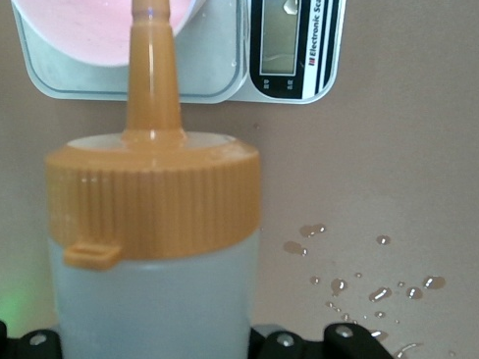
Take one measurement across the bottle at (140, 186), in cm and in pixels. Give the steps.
Physical size ≈ 5.1 cm
Edge pixels: (47, 186), (259, 186)
Size in pixels = 259 − 47 = 212 px
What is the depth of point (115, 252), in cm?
7.1
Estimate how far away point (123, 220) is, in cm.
7.1
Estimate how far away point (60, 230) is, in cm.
7.5
